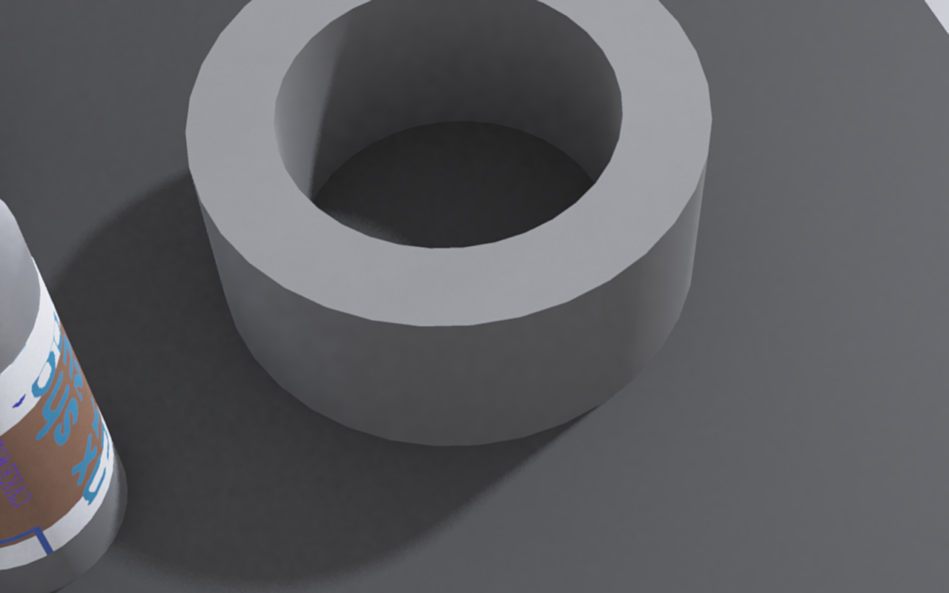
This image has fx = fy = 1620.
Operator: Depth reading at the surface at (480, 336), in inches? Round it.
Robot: The camera is 13 inches from the surface at (480, 336).
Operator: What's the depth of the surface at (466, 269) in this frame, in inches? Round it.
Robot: Estimated at 13 inches.
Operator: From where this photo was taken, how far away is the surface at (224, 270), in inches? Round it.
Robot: That's 14 inches.
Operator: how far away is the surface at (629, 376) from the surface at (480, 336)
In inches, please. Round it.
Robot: Approximately 2 inches.
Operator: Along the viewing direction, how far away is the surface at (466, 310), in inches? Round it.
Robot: It's about 13 inches away.
